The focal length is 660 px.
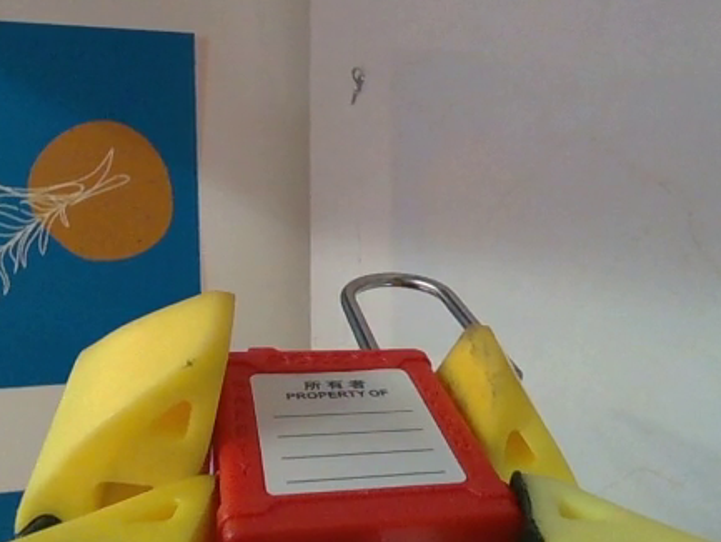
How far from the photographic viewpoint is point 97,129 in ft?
2.48

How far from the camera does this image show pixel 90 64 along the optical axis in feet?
2.45

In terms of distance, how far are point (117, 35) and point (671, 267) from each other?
70.5 centimetres

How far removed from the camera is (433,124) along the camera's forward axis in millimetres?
429

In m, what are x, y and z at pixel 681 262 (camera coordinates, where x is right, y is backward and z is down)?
(0.112, -0.228, -0.003)

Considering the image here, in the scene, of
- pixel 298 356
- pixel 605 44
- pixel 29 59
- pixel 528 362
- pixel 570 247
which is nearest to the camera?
pixel 298 356

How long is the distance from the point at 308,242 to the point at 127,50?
309mm

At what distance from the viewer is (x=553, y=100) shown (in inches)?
11.80

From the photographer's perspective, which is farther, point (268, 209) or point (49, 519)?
point (268, 209)

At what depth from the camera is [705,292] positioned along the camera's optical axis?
0.717ft

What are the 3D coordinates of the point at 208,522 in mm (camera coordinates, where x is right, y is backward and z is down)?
(-19, -79, 31)

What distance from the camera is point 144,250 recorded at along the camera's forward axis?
2.557 ft

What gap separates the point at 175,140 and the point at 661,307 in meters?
0.66

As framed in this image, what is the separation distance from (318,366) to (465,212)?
0.964ft

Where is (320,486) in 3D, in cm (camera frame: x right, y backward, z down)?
(-0.5, -8.0, 2.6)

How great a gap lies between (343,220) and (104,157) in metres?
0.32

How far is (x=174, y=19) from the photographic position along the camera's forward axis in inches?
30.26

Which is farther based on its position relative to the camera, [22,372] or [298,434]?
[22,372]

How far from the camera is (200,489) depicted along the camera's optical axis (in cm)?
8.5

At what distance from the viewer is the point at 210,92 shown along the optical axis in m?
0.79

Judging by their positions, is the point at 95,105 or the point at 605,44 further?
the point at 95,105

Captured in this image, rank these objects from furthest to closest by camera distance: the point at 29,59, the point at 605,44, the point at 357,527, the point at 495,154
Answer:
the point at 29,59 > the point at 495,154 > the point at 605,44 > the point at 357,527

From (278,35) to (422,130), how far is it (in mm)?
425
